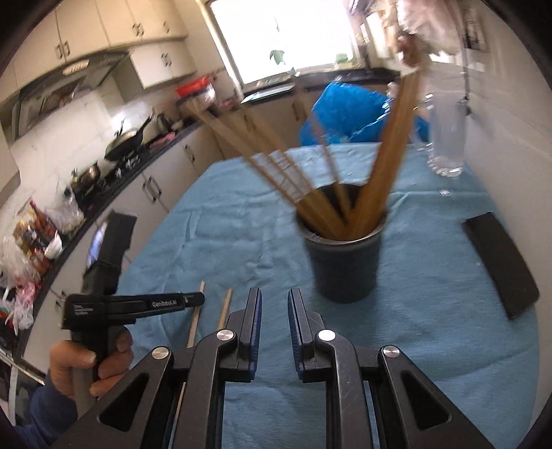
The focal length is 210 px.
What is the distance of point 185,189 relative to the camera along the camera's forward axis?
4.303 feet

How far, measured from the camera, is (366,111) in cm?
59.8

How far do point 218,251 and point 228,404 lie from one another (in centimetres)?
22.9

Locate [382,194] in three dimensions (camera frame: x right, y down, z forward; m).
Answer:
(0.089, -0.036, 0.152)

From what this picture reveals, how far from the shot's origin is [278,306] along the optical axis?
0.772 ft

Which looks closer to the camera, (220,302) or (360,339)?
(360,339)

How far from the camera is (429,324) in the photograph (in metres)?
0.16

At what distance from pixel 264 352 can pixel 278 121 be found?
1.47 m

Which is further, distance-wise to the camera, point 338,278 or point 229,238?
point 229,238

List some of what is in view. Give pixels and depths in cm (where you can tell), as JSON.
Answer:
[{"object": "stove", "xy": [114, 166]}, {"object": "window", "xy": [286, 38]}, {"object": "wok", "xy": [126, 140], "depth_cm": 98.0}, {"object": "dark counter", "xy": [331, 74], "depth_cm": 114.6}, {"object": "range hood", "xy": [65, 86]}]

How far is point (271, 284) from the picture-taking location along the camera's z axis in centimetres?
26.0

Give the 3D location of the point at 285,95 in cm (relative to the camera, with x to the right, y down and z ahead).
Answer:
(9.0, -95.5, 117.0)

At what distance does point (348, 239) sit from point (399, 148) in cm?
9.5

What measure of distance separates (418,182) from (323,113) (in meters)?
0.46

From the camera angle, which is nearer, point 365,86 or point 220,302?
point 220,302

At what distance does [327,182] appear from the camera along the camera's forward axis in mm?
375

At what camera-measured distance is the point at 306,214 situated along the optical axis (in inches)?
7.40

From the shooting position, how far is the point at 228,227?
14.51 inches
